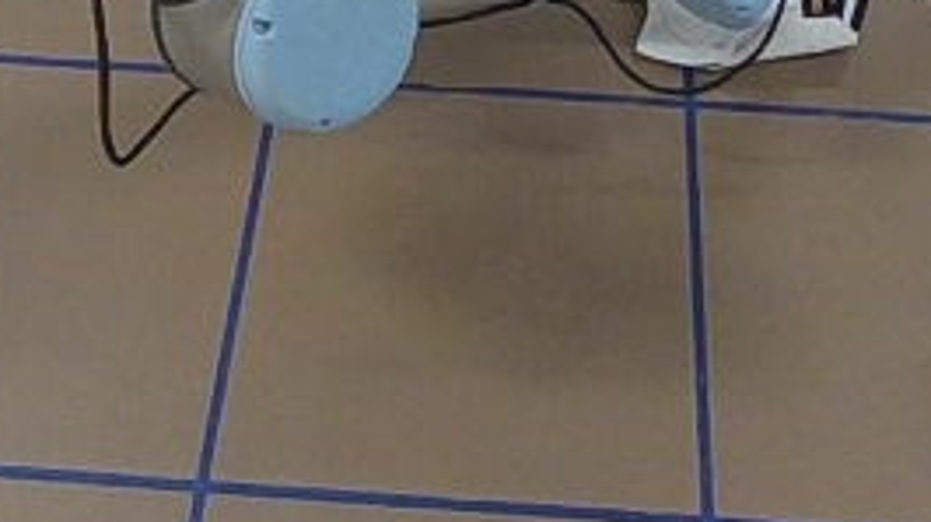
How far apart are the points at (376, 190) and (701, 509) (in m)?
0.397
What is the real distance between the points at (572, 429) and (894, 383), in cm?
27.4
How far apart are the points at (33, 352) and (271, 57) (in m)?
0.525
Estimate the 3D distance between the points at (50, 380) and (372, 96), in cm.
49.6
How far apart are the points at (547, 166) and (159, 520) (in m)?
0.458
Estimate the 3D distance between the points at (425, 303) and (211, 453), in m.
0.217
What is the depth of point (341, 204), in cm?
117.7
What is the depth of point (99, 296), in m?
1.120
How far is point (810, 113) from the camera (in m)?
1.231
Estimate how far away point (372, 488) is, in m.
1.023
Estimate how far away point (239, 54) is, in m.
0.705
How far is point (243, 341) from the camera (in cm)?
109.8
